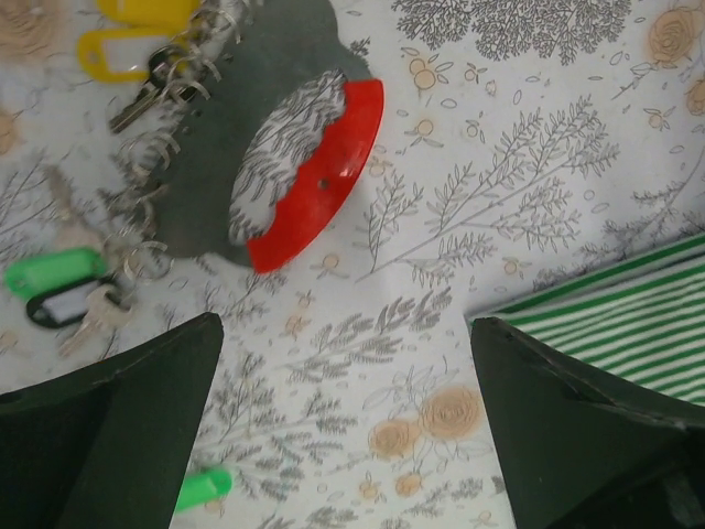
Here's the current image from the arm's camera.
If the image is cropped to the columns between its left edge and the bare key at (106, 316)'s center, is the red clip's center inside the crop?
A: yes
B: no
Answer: B
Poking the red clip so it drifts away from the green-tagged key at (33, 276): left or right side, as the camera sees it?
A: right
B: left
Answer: B
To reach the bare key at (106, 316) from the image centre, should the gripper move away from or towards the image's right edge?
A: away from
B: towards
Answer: A
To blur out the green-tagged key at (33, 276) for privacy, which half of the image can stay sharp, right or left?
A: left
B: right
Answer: B
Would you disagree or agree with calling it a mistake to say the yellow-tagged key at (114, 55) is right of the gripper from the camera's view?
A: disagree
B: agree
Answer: B
